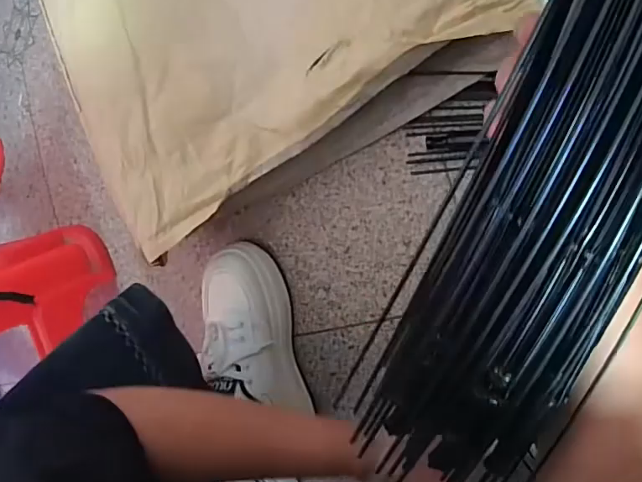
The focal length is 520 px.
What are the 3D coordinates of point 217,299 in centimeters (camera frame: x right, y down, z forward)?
(-11.2, 6.2, 55.0)

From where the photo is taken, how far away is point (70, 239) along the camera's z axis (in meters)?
0.700

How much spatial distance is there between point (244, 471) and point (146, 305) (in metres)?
0.171

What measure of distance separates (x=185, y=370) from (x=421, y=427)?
250mm

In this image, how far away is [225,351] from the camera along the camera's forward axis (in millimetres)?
516

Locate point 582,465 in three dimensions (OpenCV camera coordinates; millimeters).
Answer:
(149, 126, 247)

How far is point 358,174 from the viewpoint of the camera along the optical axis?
0.528 m

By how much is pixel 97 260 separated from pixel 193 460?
0.489 metres

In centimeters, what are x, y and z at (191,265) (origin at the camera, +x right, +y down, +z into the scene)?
(-16.4, 2.9, 63.8)

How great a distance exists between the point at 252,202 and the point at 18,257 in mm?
331

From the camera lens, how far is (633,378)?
25.0 cm

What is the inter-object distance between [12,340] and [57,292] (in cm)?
45.0

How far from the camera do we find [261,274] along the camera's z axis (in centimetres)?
56.1

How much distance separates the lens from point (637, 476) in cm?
24.7

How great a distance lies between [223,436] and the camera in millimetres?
297

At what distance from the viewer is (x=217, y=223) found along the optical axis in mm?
605

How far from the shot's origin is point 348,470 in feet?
1.082
